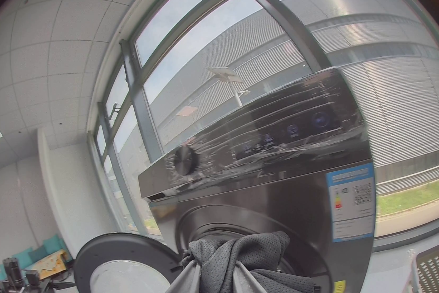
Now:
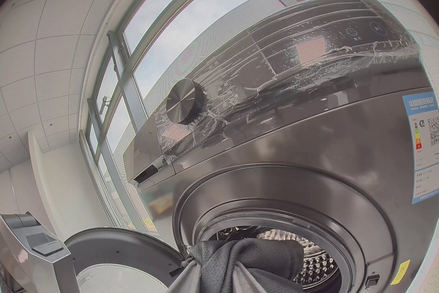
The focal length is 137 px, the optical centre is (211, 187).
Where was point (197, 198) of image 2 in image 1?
[193, 217]
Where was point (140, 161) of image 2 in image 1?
[153, 187]
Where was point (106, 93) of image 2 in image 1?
[117, 101]
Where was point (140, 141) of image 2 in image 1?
[153, 174]
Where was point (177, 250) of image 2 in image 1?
[177, 252]
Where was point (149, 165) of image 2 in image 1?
[160, 191]
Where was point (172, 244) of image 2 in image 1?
[173, 248]
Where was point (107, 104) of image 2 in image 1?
[116, 111]
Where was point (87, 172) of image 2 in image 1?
[93, 172]
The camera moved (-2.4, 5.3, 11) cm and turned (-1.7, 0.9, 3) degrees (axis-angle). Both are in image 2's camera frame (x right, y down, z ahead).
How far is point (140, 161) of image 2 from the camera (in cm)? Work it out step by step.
Match in image 1: (153, 187)
Lens distortion: too large to triangulate
Depth: about 27.7 cm
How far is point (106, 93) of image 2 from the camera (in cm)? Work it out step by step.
Match in image 1: (117, 101)
Lens distortion: too large to triangulate
Depth: about 144.3 cm
